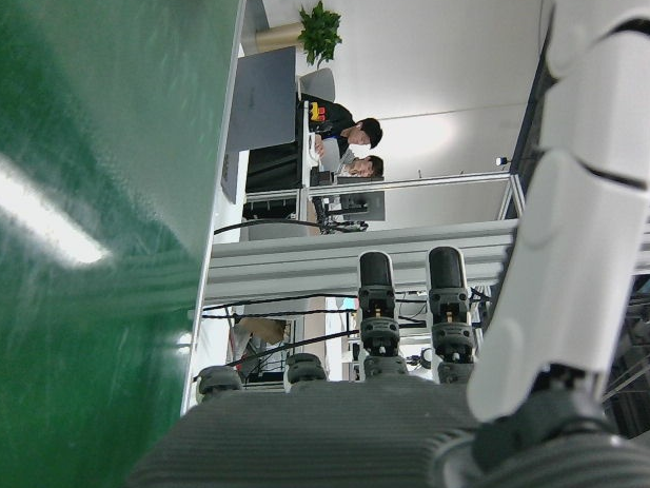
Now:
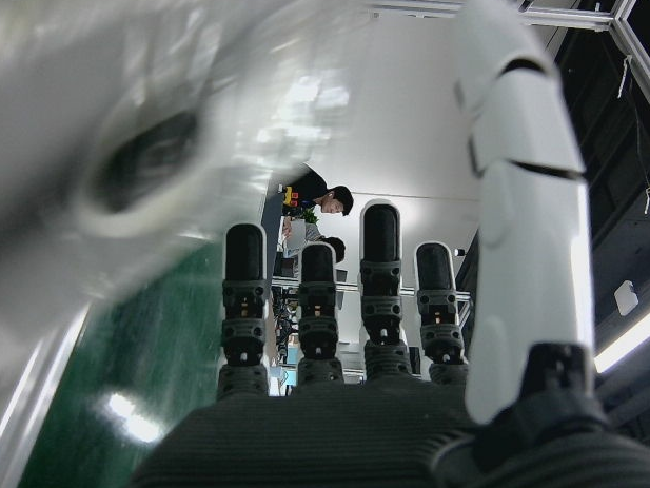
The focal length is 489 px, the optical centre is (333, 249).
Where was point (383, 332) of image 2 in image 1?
moved
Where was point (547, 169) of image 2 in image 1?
moved
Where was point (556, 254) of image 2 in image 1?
moved
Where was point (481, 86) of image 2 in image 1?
moved
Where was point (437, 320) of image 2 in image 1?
moved
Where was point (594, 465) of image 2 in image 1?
on the gripper
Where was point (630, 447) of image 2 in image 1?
on the gripper
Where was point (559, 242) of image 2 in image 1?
moved
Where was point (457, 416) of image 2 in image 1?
on the gripper
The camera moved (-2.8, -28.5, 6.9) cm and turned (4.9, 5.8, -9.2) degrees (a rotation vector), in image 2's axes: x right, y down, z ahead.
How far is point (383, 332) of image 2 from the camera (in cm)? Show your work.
In image 1: it moved, so can't triangulate
Estimated depth ~ 19.9 cm
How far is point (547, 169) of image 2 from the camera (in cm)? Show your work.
In image 1: it moved, so can't triangulate
Estimated depth ~ 10.0 cm
